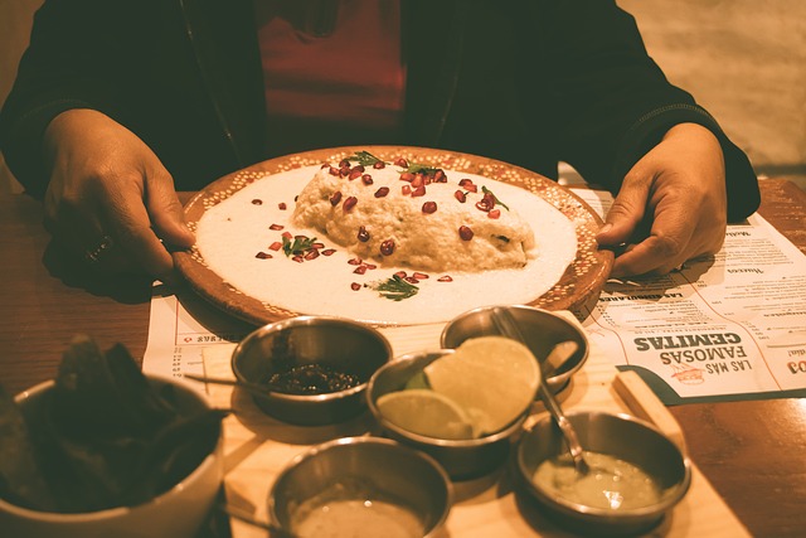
[request] The lime wedge @ (488, 381): how wide? Reply in plain English.
[reply] Roughly 4.4 centimetres.
[request] How wide does the bowl of lime wedge @ (457, 402) measure? Reply in plain English.
[reply] Around 7.4 centimetres, I'd say.
[request] Find the depth of the small dark bowl @ (311, 350). Reply in plain English.
[reply] The small dark bowl @ (311, 350) sits about 54.9 centimetres away.
